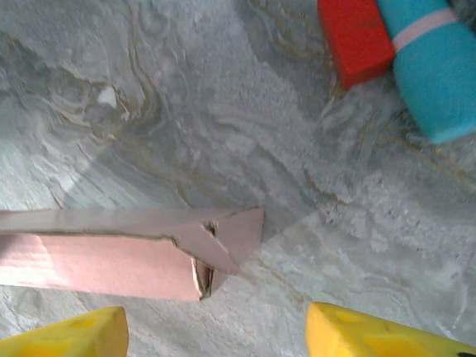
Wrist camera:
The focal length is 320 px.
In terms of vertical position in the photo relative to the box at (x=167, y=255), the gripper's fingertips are further down.
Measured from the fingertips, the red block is 20.0 cm away.
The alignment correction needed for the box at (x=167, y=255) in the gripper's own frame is 1.7 cm to the left and 0.5 cm up.
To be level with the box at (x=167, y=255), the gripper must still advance 2.6 cm.
